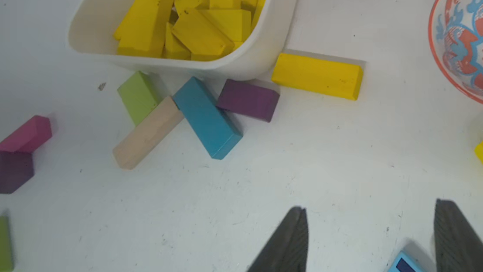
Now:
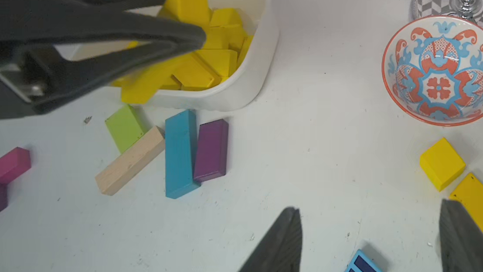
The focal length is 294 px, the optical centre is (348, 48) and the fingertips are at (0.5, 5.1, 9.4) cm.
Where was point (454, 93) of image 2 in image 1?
out of view
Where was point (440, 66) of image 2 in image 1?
out of view
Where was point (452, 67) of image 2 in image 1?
out of view
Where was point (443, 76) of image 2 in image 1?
out of view
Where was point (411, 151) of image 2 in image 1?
[464, 136]
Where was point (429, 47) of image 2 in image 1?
out of view
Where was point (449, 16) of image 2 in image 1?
out of view
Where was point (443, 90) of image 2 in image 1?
out of view
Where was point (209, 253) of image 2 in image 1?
[233, 239]
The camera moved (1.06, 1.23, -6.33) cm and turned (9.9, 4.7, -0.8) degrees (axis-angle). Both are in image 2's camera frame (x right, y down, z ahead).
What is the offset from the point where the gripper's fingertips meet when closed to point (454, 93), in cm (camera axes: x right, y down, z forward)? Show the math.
Same point in image 1: out of view, so can't triangulate
Depth by eye ~ 32.8 cm
Right of the camera ~ 11.7 cm
Down from the camera ~ 4.6 cm
From the fingertips = (right, down, depth) - fingertips = (11.7, 4.6, 32.8) - (0.5, 5.1, 9.4) = (11.2, -0.5, 23.4) cm
Between the fingers? no
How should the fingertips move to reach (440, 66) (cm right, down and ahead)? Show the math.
Same point in image 1: out of view, so can't triangulate
Depth by eye ~ 34.0 cm
Right of the camera ~ 10.6 cm
Down from the camera ~ 1.9 cm
From the fingertips = (right, down, depth) - fingertips = (10.6, 1.9, 34.0) - (0.5, 5.1, 9.4) = (10.1, -3.2, 24.6) cm
Between the fingers? no
